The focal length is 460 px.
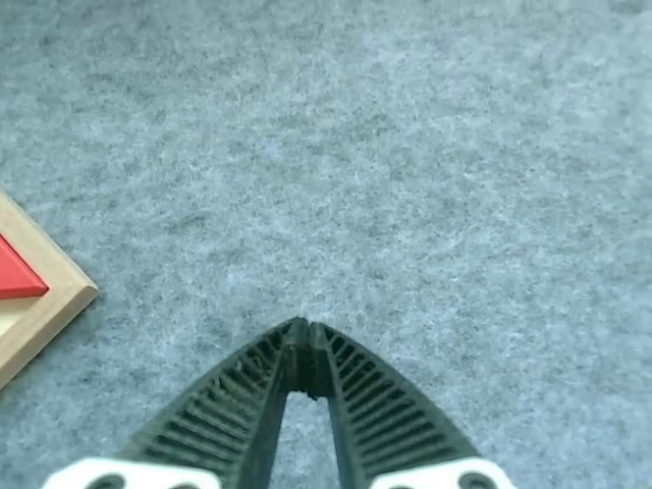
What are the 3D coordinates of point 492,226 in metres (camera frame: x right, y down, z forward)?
(0.055, -0.006, 0.164)

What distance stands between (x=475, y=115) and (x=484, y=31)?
0.044m

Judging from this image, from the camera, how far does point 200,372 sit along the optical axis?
6.07 inches

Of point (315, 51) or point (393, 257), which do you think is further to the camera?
point (315, 51)

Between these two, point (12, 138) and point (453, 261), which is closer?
point (453, 261)

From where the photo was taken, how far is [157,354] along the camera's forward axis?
0.516ft

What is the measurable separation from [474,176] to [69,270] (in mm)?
149

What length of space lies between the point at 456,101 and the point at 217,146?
0.321ft

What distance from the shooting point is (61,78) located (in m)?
0.205

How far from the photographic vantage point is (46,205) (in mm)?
183

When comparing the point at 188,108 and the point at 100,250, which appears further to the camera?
the point at 188,108

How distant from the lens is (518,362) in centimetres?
14.6

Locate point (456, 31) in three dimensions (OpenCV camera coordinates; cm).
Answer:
(5.1, -9.1, 19.7)

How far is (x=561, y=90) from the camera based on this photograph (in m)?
0.182

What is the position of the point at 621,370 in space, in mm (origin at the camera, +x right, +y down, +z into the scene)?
(88, 39, 143)

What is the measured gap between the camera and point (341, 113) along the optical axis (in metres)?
0.187

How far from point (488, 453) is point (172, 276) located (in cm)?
12.0

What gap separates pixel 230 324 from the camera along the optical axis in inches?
6.25

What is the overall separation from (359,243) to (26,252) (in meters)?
0.120

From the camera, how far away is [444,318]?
6.04 inches

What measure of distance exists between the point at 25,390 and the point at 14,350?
16mm
